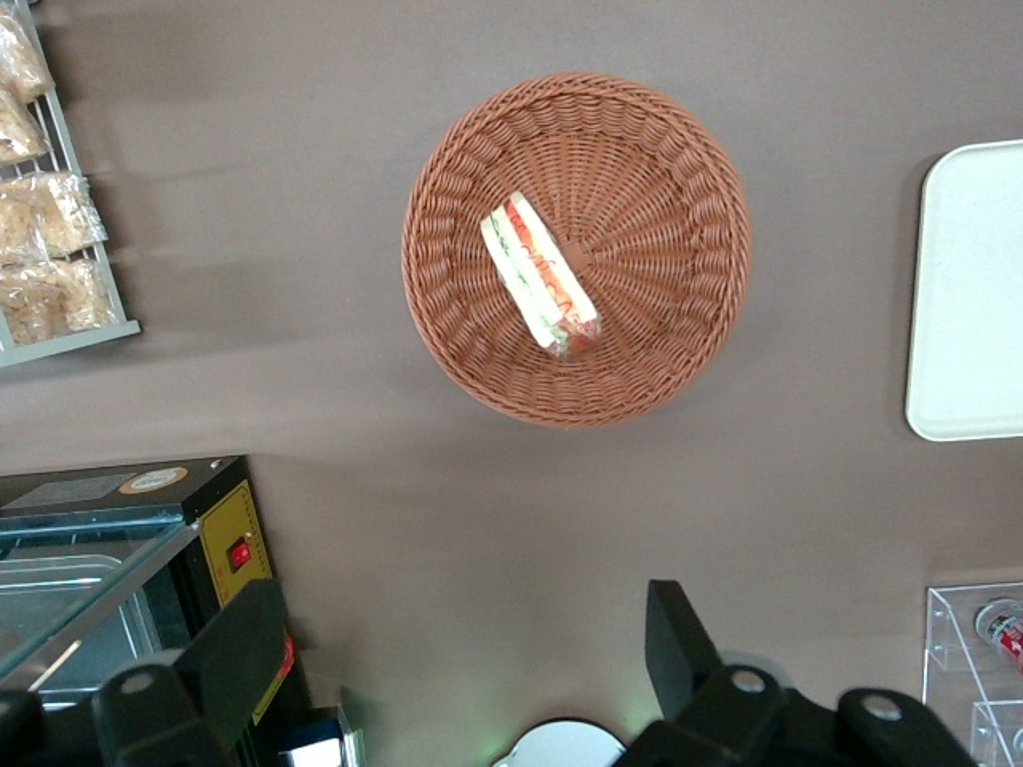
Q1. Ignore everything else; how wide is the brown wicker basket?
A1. 11.3 inches

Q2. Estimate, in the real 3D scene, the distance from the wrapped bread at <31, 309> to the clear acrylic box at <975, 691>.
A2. 40.1 inches

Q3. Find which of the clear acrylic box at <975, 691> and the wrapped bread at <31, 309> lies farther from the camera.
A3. the clear acrylic box

